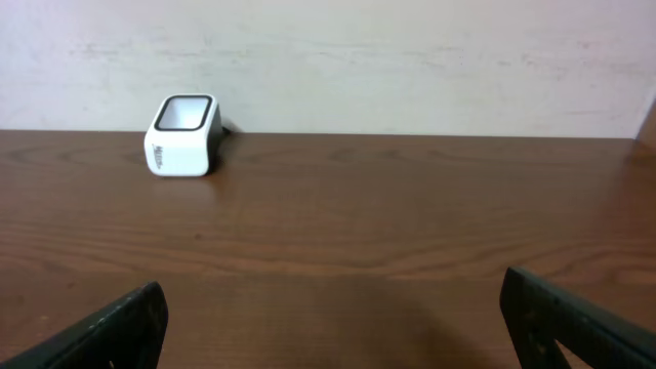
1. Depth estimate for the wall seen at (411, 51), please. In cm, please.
The camera is 53.1 cm from the wall seen at (411, 51).
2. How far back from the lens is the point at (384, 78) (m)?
0.552 m, roughly.
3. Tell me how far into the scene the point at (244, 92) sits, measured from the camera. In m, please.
Approximately 0.571 m.
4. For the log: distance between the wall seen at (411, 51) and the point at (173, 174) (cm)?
That's roughly 41.0 cm.
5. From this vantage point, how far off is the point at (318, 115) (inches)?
23.2 in.
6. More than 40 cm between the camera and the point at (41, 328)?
No
